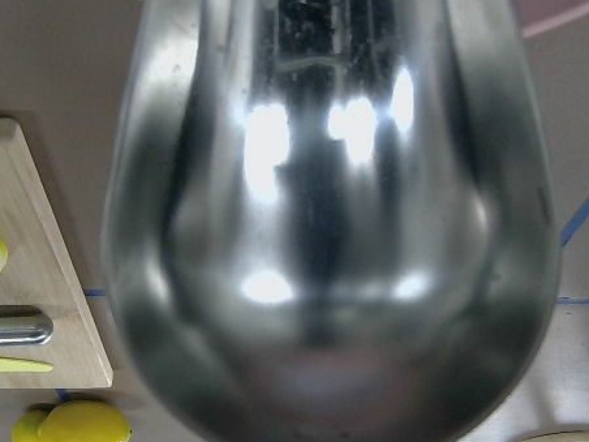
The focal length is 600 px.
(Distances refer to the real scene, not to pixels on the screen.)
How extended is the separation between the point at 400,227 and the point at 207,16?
5.3cm

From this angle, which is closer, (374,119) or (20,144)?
(374,119)

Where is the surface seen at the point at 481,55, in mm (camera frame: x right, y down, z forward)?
(34, -30, 113)

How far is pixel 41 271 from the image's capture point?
395mm

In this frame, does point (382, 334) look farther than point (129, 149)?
No

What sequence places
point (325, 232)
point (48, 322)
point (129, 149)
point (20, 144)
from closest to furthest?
point (325, 232)
point (129, 149)
point (20, 144)
point (48, 322)

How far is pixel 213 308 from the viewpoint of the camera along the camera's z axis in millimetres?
105

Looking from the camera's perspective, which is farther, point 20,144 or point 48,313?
point 48,313

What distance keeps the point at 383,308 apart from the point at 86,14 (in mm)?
219

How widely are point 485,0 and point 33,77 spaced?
237mm

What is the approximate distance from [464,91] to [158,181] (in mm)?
58

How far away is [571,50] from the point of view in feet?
0.96

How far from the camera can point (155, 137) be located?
0.12m

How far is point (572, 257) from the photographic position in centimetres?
44.1

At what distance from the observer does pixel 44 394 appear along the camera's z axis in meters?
0.61

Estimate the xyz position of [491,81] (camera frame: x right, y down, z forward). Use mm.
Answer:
(36, -26, 114)

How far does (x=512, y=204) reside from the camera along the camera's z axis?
113mm

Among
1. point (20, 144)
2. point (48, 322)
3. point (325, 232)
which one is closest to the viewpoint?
point (325, 232)

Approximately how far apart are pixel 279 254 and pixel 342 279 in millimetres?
11

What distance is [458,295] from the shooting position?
0.345 feet

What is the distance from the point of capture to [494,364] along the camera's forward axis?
11.2cm

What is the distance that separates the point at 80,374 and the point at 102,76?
33.6cm

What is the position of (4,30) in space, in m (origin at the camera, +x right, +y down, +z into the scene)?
(-0.129, -0.085, 0.266)
